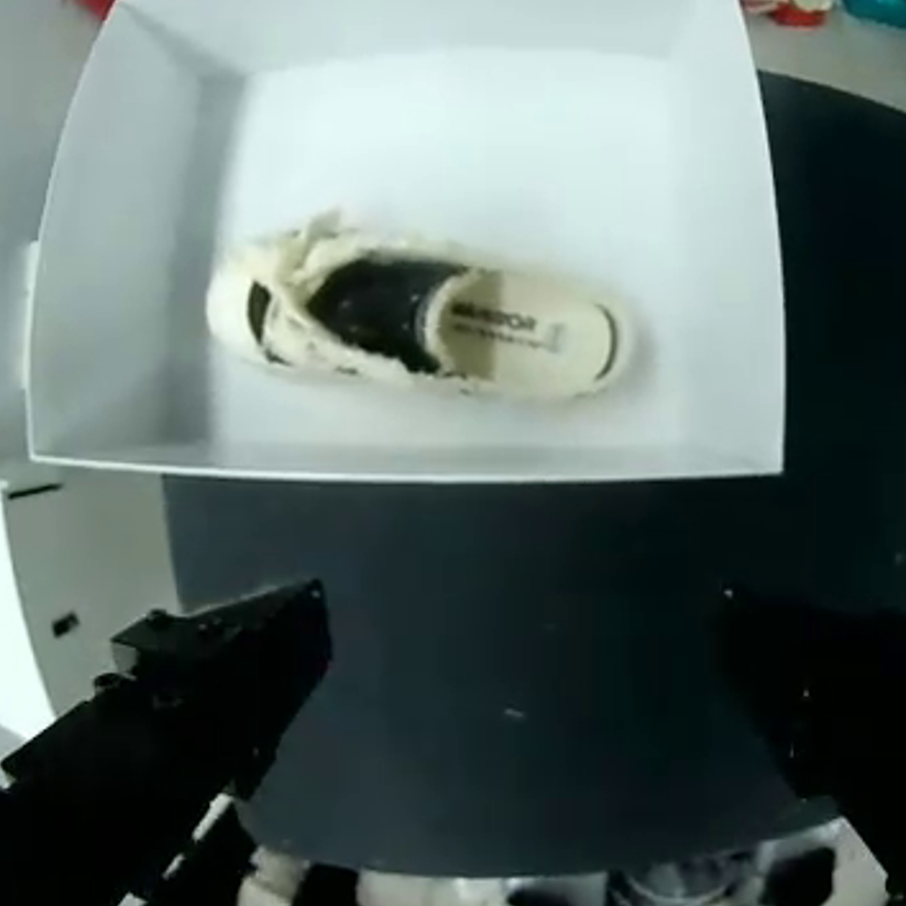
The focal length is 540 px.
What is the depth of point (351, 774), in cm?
34.7
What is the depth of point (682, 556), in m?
0.350
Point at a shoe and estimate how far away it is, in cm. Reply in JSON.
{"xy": [331, 298], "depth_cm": 27.9}
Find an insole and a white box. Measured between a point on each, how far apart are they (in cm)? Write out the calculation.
Insole: pixel (518, 331), depth ≈ 31.4 cm
White box: pixel (523, 88), depth ≈ 33.8 cm
Difference in the image plane ≈ 18.4 cm
Depth difference = 33.8 - 31.4 = 2.4 cm
Distance = √(difference in the image plane² + depth difference²) = √(18.4² + 2.4²) = 18.6 cm
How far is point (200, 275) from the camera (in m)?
0.335
